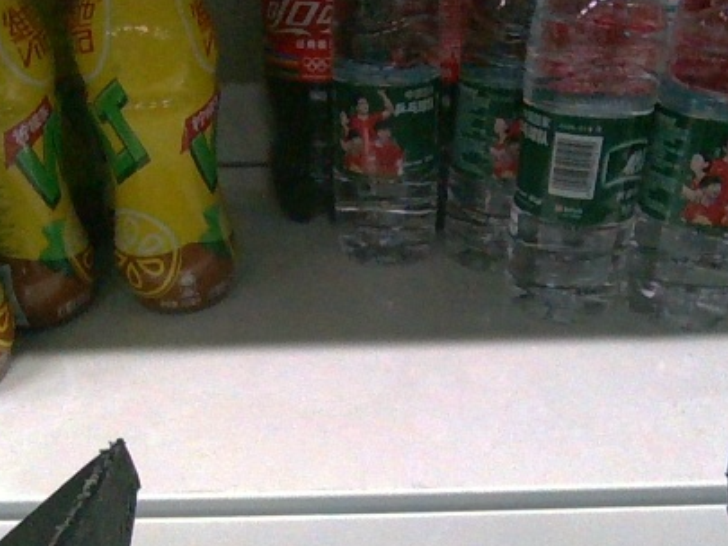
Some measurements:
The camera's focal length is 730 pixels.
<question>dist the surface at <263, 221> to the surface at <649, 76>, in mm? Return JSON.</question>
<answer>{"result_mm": 279}</answer>
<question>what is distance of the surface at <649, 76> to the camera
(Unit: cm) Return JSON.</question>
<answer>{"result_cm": 34.2}</answer>
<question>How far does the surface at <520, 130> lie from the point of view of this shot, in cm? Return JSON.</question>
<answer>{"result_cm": 40.5}</answer>
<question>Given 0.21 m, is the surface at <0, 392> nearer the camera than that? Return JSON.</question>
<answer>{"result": false}</answer>
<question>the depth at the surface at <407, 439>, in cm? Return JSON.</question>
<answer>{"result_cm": 31.3}</answer>
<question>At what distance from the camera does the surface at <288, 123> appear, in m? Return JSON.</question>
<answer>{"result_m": 0.485}</answer>
